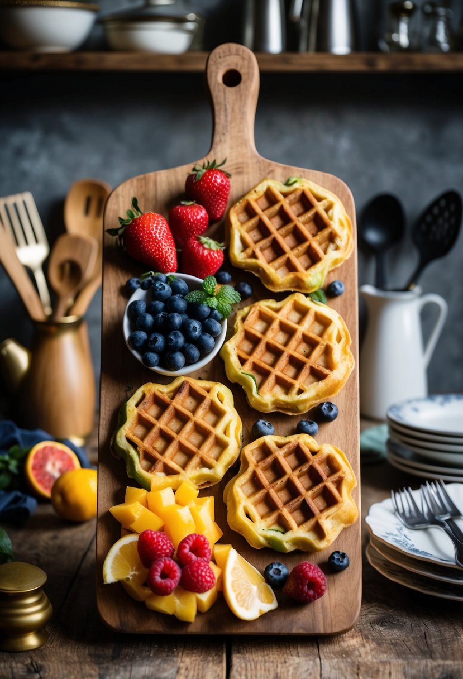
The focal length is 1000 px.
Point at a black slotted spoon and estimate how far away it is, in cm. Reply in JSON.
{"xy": [435, 232], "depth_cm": 129.9}
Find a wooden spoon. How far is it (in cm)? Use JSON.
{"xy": [71, 267], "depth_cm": 122.1}
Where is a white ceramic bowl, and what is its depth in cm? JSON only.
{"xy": [186, 367], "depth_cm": 86.4}
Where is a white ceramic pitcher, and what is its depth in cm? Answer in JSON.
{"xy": [395, 348], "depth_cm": 124.2}
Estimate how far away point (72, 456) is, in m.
1.09
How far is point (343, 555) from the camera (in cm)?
83.3
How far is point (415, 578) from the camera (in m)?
0.86
